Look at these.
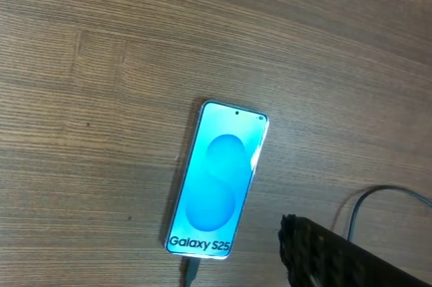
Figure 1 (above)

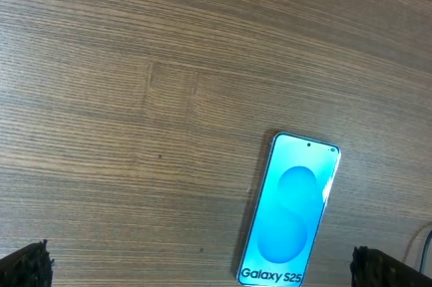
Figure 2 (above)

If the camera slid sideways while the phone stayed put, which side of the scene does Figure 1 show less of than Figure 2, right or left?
left
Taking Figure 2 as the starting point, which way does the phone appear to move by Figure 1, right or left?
left
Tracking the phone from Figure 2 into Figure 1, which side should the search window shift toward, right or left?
left
